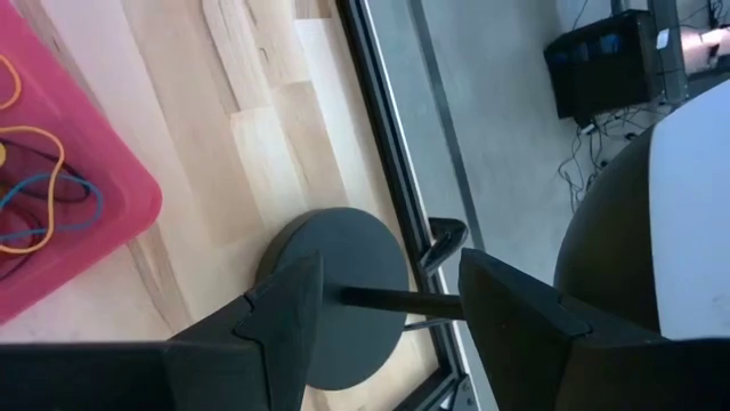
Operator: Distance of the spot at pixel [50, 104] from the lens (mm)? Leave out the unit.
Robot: 228
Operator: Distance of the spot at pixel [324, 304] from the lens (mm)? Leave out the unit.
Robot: 313
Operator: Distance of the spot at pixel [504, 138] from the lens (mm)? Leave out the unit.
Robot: 2017
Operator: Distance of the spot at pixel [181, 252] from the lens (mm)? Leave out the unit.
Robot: 272
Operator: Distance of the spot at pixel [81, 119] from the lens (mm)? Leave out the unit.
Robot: 233
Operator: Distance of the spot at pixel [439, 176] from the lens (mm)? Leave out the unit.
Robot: 1694
